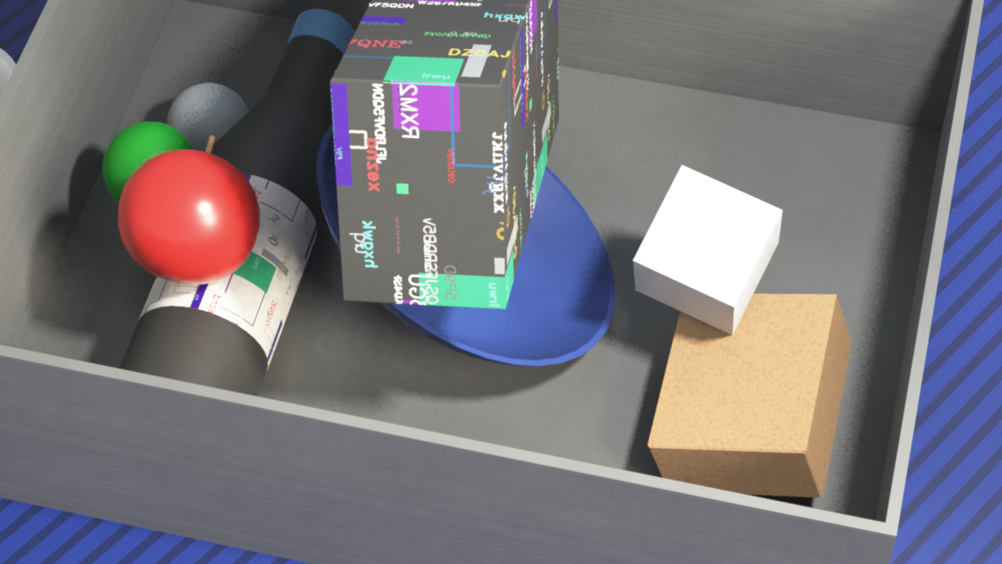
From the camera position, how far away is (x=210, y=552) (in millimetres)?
961

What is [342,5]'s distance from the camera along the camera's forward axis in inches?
44.02

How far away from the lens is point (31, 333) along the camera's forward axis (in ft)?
3.365

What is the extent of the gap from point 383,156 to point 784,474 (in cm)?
22.3

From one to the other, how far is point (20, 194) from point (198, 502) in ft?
0.536

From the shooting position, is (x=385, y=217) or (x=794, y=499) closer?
(x=385, y=217)

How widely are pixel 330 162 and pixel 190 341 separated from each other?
10.4 centimetres

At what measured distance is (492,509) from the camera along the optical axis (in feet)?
2.889

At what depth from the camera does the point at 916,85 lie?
1.064 m

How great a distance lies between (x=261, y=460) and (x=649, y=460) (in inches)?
7.17

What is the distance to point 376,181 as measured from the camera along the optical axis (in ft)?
2.822

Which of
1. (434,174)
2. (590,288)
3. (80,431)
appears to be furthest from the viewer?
(590,288)

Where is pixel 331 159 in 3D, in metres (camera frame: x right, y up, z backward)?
(-0.075, 0.054, -0.989)

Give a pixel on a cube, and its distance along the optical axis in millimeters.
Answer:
(707, 249), 932 millimeters

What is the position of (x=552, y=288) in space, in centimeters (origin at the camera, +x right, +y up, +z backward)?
(2.4, -0.3, -103.2)

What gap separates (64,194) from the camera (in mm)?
1040

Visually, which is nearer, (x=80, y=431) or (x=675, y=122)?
(x=80, y=431)

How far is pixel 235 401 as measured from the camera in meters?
0.863
